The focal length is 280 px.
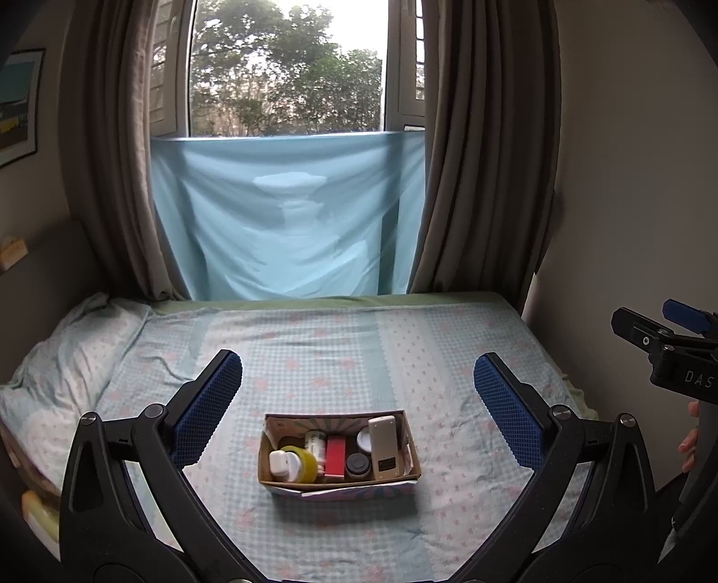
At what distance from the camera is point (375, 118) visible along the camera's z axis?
90.9 centimetres

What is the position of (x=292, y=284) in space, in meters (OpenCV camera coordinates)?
(-0.265, -0.008, 1.096)

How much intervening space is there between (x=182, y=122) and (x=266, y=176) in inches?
18.30

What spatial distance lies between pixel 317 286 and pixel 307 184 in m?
0.405

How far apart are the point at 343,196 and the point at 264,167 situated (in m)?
0.314

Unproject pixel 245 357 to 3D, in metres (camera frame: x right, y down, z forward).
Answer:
(-0.338, 0.214, 0.767)

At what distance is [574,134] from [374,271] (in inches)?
39.06

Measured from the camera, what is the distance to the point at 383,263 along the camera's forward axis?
3.597ft

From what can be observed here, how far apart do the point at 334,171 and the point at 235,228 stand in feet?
1.435

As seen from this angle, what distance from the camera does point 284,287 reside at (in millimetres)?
1095

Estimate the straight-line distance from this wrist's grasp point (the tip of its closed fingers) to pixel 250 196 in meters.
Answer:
0.977

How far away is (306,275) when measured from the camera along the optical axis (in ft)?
3.568

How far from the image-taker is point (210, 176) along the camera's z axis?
88.3cm

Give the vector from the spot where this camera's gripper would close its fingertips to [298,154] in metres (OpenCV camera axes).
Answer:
(-0.216, -0.511, 0.773)

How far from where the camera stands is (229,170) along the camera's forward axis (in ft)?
2.917

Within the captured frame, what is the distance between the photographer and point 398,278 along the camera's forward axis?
3.683 ft

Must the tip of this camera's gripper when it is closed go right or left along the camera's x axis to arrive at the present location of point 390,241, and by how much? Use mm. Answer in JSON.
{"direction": "right", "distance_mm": 125}

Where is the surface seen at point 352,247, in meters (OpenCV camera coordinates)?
(-0.021, -0.150, 1.060)

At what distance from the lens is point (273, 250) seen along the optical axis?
1036 mm

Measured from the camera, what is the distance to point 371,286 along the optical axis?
1135 mm

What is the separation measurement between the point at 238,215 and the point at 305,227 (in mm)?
274
